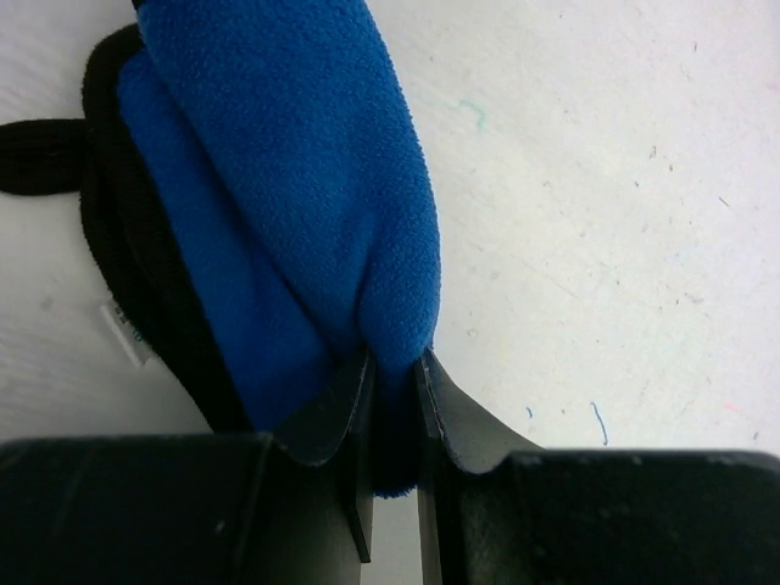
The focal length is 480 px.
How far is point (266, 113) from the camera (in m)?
0.13
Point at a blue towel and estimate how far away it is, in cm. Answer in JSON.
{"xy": [266, 116], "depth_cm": 12.6}
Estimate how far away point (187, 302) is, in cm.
13.7
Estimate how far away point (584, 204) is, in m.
0.21
